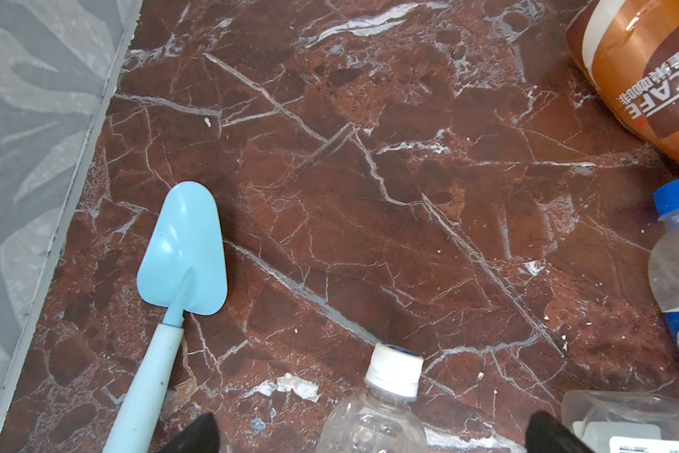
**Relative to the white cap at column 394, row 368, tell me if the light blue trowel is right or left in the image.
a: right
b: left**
b: left

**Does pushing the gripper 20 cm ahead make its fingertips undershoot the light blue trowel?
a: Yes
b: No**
b: No

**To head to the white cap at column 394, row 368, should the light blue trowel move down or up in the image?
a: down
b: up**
a: down

